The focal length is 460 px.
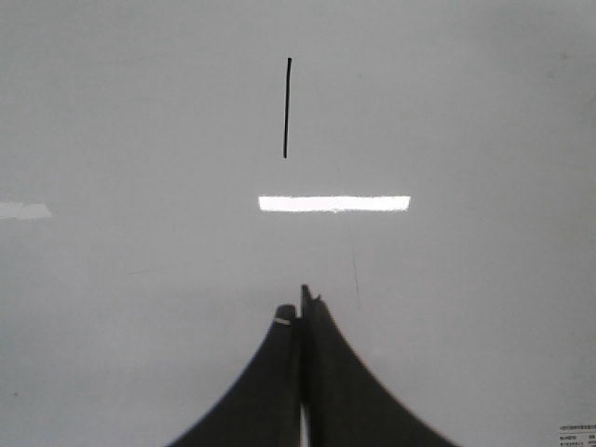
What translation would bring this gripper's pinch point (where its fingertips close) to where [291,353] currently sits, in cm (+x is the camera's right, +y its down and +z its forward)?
(-0.4, -0.5, -2.9)

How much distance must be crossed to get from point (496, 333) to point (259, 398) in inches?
13.44

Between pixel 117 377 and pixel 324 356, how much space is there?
326 mm

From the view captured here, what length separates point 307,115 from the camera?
37.5cm

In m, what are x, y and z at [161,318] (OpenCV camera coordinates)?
(-0.105, 0.083, 0.363)

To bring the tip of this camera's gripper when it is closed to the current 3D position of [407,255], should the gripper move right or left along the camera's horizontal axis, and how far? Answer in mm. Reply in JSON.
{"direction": "right", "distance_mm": 87}

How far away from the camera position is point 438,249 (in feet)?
1.210

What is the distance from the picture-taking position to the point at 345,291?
1.202ft

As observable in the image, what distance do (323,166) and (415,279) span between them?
117 mm

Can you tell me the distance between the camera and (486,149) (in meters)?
0.374

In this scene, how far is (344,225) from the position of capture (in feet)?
1.212

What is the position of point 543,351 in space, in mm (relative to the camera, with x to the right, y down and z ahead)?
(195, 109, 364)

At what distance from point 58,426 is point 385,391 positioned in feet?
1.215

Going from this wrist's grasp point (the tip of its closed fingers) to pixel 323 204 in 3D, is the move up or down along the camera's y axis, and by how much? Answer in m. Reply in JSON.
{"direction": "up", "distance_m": 0.039}

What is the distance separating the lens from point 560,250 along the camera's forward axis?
37.0 centimetres

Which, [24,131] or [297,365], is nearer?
[297,365]

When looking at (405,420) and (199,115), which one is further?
(199,115)

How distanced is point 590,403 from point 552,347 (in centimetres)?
5.2

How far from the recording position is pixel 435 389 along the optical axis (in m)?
0.362

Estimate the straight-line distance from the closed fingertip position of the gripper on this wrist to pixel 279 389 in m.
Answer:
0.041

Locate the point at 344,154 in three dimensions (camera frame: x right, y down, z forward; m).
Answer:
(0.040, -0.048, 0.373)

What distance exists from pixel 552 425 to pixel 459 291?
0.408 ft

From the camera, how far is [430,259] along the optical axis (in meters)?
0.368

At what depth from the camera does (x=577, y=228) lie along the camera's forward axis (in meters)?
0.371
